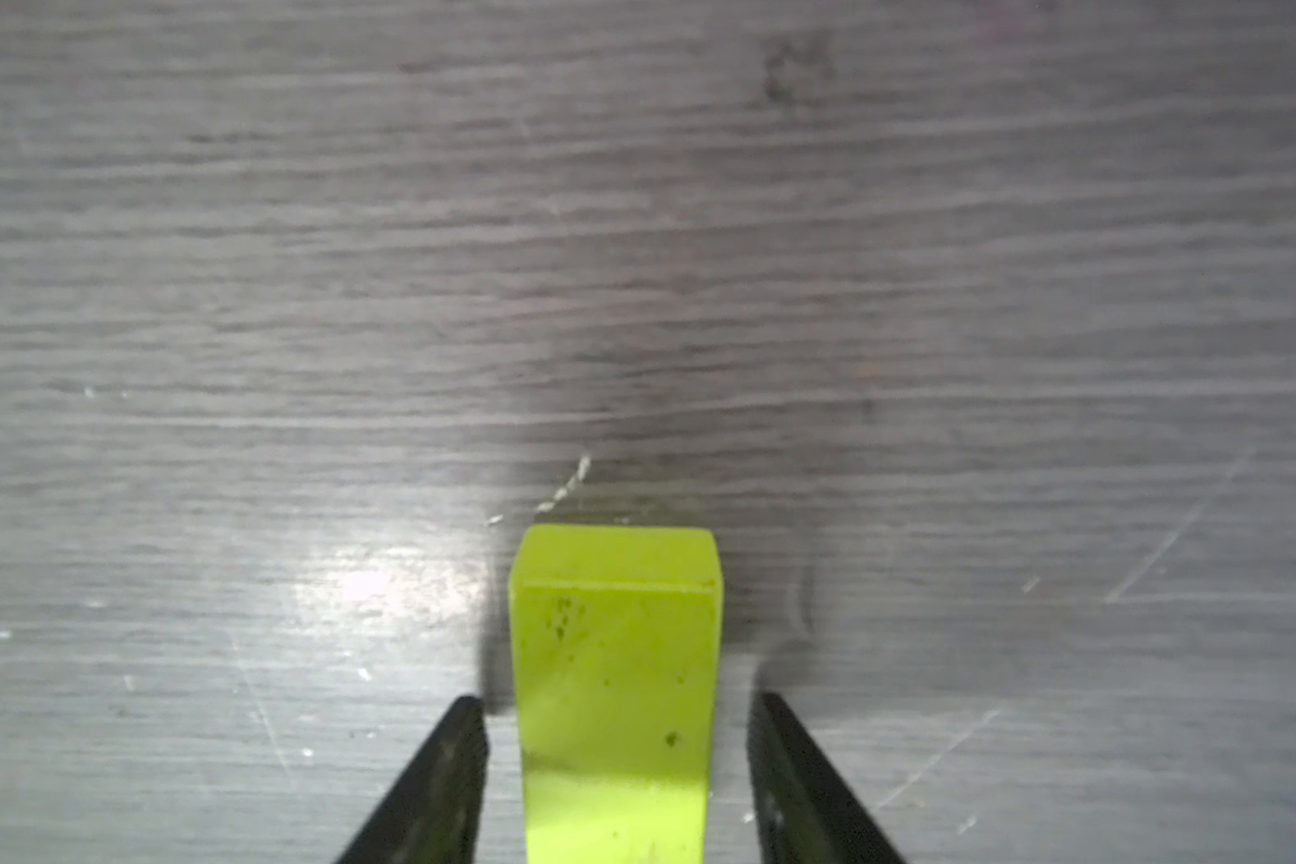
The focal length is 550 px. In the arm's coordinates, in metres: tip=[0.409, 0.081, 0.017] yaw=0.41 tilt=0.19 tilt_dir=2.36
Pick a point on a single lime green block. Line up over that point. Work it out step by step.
Single lime green block: pixel (613, 643)
Going straight down, the gripper lands at: (633, 721)
Offset right in the image ~ -0.002 m
Offset up in the image ~ 0.027 m
Image right, in the arm's axes = (cos(yaw), sin(yaw)) = (cos(0.41), sin(0.41)) = (0.917, 0.399)
Image up, in the arm's axes = (-sin(yaw), cos(yaw)) = (-0.399, 0.917)
Move = offset right * image right + offset up * image up = -0.002 * (0.917, 0.399) + 0.027 * (-0.399, 0.917) = (-0.013, 0.024) m
Goal = tip + move = (0.409, 0.081) + (-0.013, 0.024) = (0.396, 0.105) m
Length of the move = sqrt((-0.013)**2 + 0.024**2) = 0.027 m
Already lined up (within 0.02 m)? 0.027 >= 0.02, so no
